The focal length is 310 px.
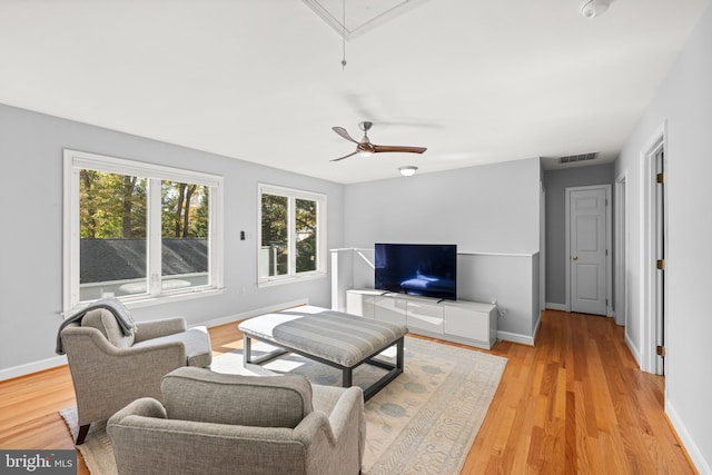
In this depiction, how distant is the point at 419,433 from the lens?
2.16m

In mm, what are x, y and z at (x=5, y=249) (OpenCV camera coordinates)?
(-3170, 111, 2822)

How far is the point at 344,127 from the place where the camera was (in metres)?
3.24

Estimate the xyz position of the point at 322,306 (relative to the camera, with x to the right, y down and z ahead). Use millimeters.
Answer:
(-669, 1360, 6160)

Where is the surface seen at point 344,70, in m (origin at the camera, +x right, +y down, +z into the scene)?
(-0.08, -1.16, 2.18)

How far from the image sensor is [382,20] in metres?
1.67

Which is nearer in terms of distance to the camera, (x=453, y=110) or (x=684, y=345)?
(x=684, y=345)

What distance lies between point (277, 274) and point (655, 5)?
16.9ft

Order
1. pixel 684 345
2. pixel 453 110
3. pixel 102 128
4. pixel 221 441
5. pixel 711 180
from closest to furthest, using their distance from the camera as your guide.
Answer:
pixel 221 441 < pixel 711 180 < pixel 684 345 < pixel 453 110 < pixel 102 128

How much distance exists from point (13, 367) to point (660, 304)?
602 centimetres

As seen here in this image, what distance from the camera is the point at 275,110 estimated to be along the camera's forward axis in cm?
288

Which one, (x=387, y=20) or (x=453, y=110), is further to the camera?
(x=453, y=110)

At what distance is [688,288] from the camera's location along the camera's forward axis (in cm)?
193

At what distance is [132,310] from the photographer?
3.63 metres

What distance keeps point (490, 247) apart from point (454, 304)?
115 centimetres

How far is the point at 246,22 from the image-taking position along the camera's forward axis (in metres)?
1.70

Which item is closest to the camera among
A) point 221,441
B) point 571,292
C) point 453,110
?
point 221,441

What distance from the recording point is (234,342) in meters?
3.88

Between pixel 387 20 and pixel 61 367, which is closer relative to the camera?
pixel 387 20

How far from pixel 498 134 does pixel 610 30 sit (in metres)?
1.69

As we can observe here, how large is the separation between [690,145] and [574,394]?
80.2 inches

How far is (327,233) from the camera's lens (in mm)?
6211

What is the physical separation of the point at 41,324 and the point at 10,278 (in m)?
0.51
